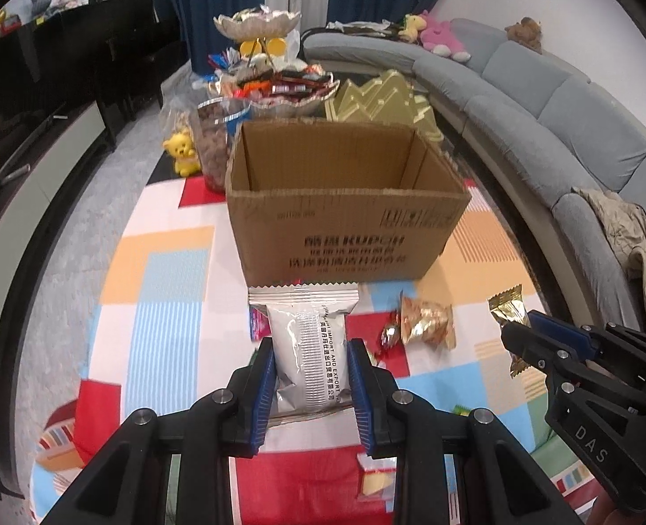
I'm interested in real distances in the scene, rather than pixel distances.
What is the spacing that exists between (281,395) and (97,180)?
1.654 metres

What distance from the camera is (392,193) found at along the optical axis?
0.222 m

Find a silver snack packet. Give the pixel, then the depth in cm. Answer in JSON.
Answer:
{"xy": [304, 330], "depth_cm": 10.6}

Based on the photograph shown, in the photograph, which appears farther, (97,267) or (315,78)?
(97,267)

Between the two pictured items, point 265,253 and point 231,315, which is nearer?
point 265,253

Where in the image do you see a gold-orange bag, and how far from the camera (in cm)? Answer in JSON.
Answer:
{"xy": [426, 326], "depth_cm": 27.9}

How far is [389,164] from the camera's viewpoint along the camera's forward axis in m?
0.363

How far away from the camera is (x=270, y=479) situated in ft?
0.680

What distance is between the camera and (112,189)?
103.0cm

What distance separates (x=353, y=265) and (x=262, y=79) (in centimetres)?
49.8

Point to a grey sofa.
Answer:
(560, 121)

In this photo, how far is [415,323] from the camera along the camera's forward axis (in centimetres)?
28.4

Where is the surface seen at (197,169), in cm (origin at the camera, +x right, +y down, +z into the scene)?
(-23.6, -18.0, 45.7)

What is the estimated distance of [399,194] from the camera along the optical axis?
22.3 centimetres

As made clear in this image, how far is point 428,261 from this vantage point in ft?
1.037

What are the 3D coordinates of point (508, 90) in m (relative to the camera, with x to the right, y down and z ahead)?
(1.252, -1.166, 1.239)

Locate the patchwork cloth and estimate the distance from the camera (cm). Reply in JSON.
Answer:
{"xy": [169, 281], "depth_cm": 32.8}

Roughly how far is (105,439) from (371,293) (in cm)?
39.0

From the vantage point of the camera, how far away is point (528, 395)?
265 millimetres

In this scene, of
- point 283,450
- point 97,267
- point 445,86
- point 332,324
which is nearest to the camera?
point 332,324

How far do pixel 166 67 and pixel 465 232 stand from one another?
7.404 feet
